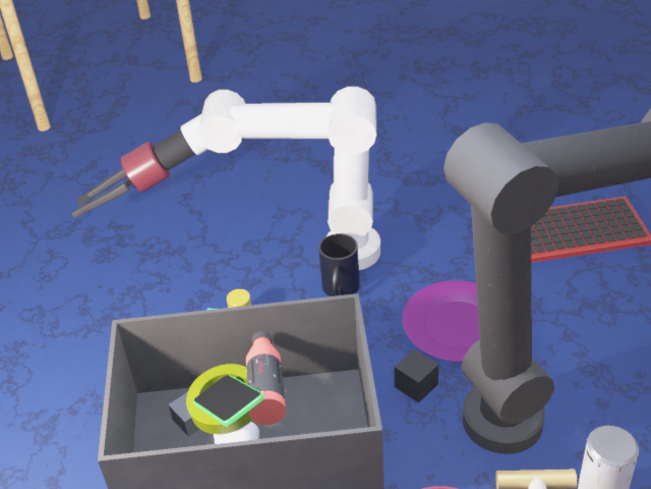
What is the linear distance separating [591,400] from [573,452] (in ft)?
0.35

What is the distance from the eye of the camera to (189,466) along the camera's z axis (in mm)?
1260

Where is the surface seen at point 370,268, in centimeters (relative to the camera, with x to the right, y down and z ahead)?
(8.3, 4.4, 173.1)

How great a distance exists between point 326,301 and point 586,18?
1.31 meters

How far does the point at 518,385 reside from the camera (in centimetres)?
131.7

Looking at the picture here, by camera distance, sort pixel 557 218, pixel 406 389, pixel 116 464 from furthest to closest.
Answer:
pixel 557 218
pixel 406 389
pixel 116 464

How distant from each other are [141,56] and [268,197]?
0.69 meters

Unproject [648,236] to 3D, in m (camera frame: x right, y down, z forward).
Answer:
(0.588, -0.014, 1.730)

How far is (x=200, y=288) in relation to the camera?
1.72 meters

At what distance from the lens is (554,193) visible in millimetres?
1099

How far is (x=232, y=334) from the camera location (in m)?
1.47

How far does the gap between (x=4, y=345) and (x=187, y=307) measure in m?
0.33

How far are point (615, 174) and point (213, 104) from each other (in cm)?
76.9

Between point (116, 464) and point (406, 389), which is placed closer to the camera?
point (116, 464)

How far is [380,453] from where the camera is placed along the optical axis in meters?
1.28

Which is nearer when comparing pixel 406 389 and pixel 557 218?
pixel 406 389

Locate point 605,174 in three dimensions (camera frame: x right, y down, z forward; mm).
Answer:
(339, -84, 1147)

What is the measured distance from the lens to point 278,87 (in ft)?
7.28

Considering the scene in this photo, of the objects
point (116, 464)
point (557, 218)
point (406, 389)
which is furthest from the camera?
point (557, 218)

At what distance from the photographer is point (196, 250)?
1.80 metres

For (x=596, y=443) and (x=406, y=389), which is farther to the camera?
(x=406, y=389)

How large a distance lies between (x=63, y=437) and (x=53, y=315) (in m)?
0.28

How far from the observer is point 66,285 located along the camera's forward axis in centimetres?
174.5
